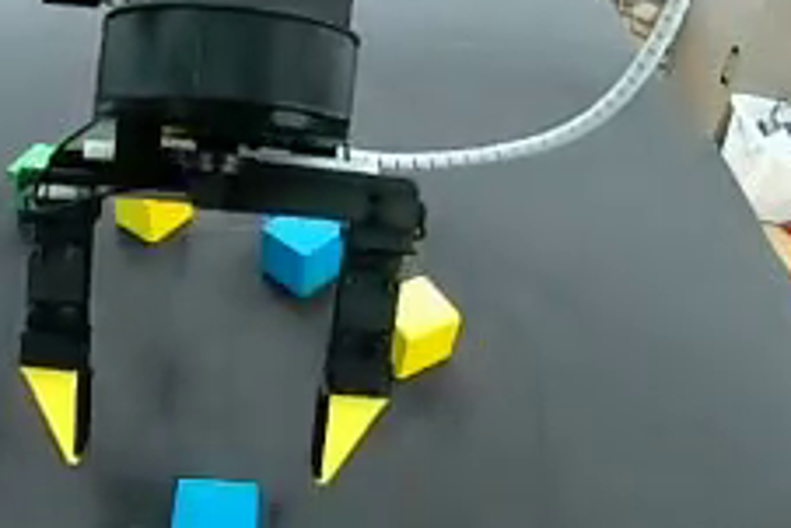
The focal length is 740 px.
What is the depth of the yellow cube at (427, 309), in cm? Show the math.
Actual span: about 4.2 cm
Edge pixels: (427, 277), (427, 368)
Apparent span = 368 - 277 = 91 px
Distance from the camera = focal length * actual span / apparent span = 740 * 4.2 / 91 = 34.2 cm
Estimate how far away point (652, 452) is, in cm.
31.7
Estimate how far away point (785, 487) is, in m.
0.304
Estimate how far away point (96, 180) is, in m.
0.235
